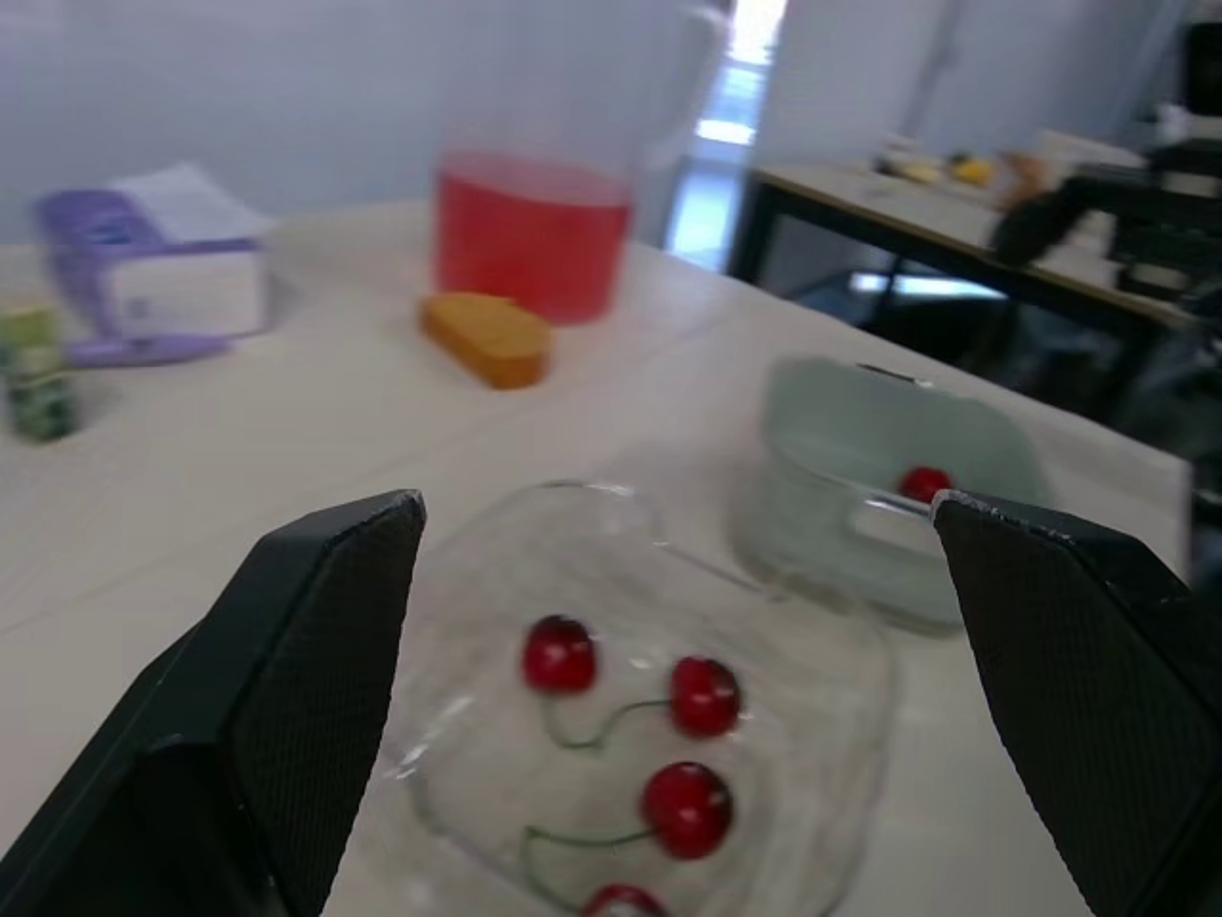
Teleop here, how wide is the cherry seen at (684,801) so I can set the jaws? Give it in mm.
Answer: 30mm
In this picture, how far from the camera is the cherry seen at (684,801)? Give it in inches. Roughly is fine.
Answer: 10in
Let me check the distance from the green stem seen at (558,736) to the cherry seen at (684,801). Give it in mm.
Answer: 58mm
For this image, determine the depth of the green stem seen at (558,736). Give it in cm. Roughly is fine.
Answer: 29cm
